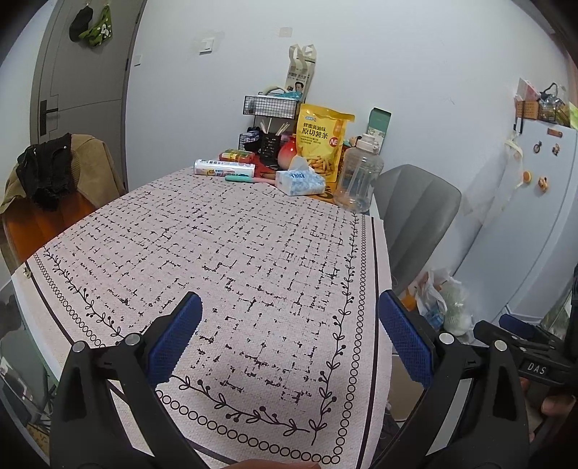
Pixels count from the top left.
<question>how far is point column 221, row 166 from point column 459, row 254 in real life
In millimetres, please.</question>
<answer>About 1334mm, straight-line.</answer>
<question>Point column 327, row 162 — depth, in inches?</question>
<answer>Around 31.0in.</answer>
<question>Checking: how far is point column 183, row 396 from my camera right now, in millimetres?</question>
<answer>It's roughly 164mm from the lens.</answer>
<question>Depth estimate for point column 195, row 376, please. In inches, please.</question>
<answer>Roughly 7.5in.</answer>
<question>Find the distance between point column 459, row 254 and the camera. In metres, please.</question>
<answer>I'd estimate 1.035m.</answer>
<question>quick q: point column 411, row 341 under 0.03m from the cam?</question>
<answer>No</answer>
